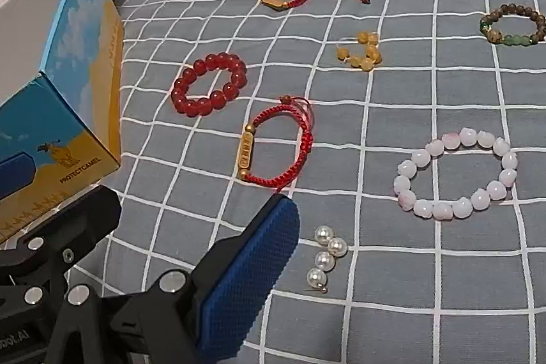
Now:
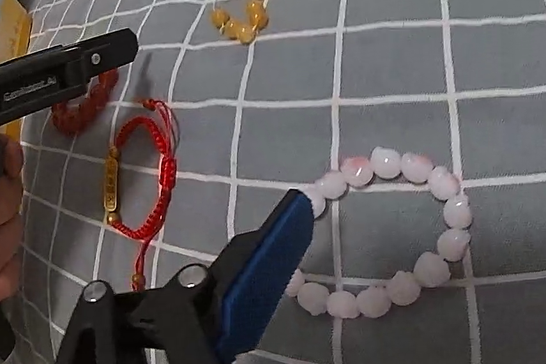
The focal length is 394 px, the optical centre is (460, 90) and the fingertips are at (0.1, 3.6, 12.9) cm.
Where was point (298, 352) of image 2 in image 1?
[410, 243]
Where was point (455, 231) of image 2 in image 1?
[509, 170]
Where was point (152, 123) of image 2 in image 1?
[294, 112]
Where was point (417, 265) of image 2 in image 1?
[488, 187]
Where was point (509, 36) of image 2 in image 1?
[534, 79]
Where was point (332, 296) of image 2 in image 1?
[435, 206]
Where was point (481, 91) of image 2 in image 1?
[520, 105]
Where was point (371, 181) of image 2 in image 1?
[458, 147]
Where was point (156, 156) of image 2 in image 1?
[294, 132]
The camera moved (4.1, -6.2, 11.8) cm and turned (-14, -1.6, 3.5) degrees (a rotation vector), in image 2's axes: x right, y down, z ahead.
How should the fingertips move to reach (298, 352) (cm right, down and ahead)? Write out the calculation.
In image 1: (410, 243)
Lens distortion: too large to triangulate
Estimated depth ≈ 11.4 cm
Right of the camera ≈ -6.1 cm
Down from the camera ≈ 9.8 cm
Offset = (right, down, depth) - fingertips = (-6.1, 9.8, 11.4) - (0.1, 3.6, 12.9) = (-6.2, 6.2, -1.5) cm
Would the fingertips close on that exact spot? no
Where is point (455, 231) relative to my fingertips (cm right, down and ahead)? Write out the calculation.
In image 1: (509, 170)
Lens distortion: small
Without the rotation = (509, 170) rotated by (14, 1.6, -3.5) degrees = (521, 69)
Disparity in y = 69 - 231 = -162 px
Pixels from centre = 69 - 90 = -21 px
Depth = (focal length * move down - pixels from centre * move ahead) / disparity = (394 * (-6.2) - (-21) * 11.8) / (-162) = (-2442.8 - (-247.8)) / (-162) = -2195 / (-162) = 13.5 cm
Right of the camera ≈ -0.2 cm
Down from the camera ≈ 5.1 cm
Offset = (right, down, depth) - fingertips = (-0.2, 5.1, 13.5) - (0.1, 3.6, 12.9) = (-0.3, 1.5, 0.6) cm
Would the fingertips close on that exact spot? maybe
